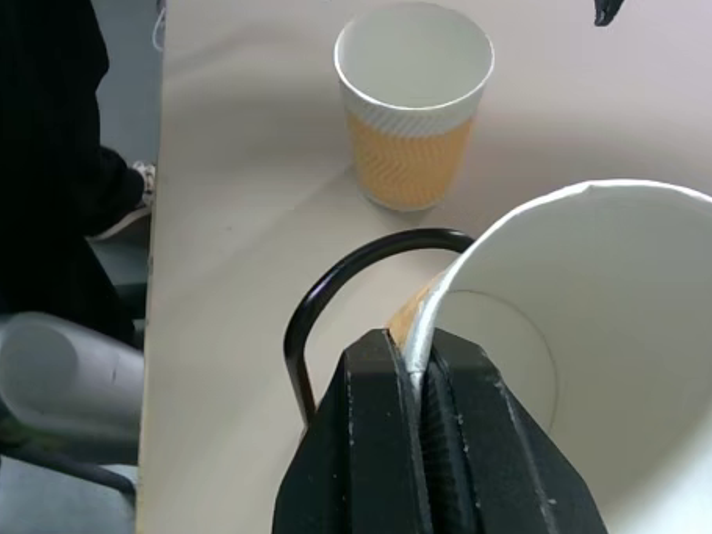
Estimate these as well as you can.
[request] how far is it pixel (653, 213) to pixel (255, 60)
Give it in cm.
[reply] Around 33.8 centimeters
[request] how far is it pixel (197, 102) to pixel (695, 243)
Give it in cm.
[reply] Around 32.8 centimeters
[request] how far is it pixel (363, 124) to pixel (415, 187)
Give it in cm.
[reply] Around 4.7 centimeters
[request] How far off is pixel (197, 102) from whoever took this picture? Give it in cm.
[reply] Around 37.5 centimeters
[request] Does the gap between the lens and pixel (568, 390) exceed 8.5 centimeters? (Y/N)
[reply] Y
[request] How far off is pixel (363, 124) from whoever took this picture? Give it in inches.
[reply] Around 11.2 inches
